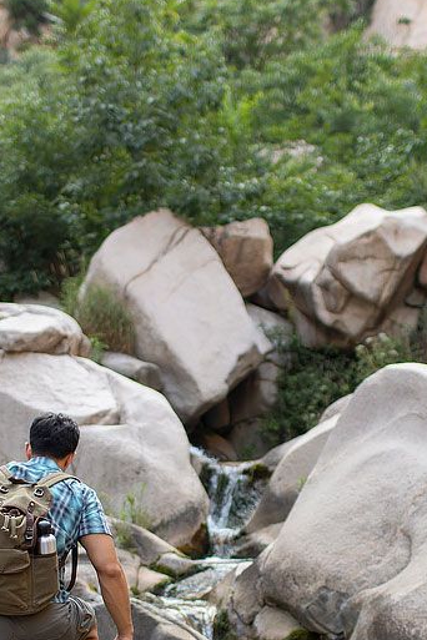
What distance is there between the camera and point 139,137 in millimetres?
19803

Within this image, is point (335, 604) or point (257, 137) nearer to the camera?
point (335, 604)

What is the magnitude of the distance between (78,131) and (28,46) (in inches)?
746

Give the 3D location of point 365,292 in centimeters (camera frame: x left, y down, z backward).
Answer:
(-214, -37, -1832)

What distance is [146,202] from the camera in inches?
775

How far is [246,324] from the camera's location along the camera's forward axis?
18.3 meters

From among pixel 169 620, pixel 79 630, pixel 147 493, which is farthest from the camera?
pixel 147 493

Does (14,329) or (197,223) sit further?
(197,223)

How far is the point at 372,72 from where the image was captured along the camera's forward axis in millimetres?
29430

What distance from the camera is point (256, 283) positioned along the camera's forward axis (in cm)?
2010

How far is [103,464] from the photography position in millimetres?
13874

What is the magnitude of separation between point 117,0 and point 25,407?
30.1 ft

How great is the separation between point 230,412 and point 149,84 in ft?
17.0

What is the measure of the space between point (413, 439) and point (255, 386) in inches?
298

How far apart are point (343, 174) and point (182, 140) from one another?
477cm

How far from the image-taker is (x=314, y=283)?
18811 millimetres

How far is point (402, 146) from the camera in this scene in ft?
84.4

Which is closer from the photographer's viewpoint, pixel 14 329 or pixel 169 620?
pixel 169 620

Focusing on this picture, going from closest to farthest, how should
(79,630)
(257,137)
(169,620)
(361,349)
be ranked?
(79,630)
(169,620)
(361,349)
(257,137)

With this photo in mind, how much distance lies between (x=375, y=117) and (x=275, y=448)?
481 inches

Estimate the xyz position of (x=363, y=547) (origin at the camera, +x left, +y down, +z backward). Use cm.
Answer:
(-129, 194, -1089)

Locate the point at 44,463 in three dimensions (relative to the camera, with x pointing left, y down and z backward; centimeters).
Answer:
(73, 62, -554)

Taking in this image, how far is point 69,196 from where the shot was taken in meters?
20.3
